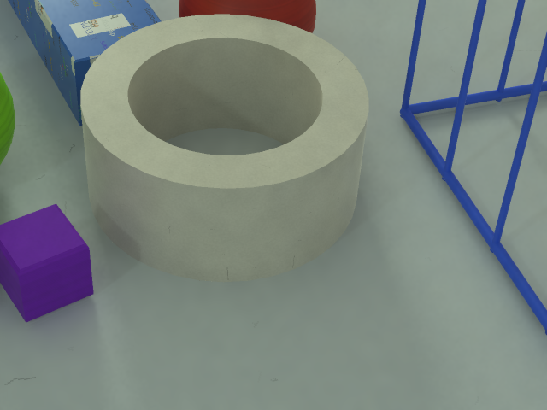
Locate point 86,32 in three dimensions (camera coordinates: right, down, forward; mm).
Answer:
(-81, -75, 467)

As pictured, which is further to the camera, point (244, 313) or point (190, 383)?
point (244, 313)

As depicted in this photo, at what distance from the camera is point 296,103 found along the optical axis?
1.485 ft

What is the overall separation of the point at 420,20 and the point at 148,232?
0.493ft

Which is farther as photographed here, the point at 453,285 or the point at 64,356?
the point at 453,285

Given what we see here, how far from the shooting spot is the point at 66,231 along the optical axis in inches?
15.26

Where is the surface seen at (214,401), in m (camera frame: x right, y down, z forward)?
(-0.020, 0.067, 0.369)

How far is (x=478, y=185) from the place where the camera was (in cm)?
45.9

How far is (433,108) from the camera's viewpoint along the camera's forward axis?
49.2 centimetres

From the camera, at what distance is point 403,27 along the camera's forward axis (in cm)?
54.6

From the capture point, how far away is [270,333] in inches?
15.45

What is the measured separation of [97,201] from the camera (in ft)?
1.378

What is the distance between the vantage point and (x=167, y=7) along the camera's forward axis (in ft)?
1.803

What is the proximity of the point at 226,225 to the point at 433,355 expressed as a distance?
0.088 meters

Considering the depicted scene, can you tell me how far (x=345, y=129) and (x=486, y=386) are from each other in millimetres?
108

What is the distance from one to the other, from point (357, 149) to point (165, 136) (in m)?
0.100

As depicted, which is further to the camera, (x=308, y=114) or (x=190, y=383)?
(x=308, y=114)
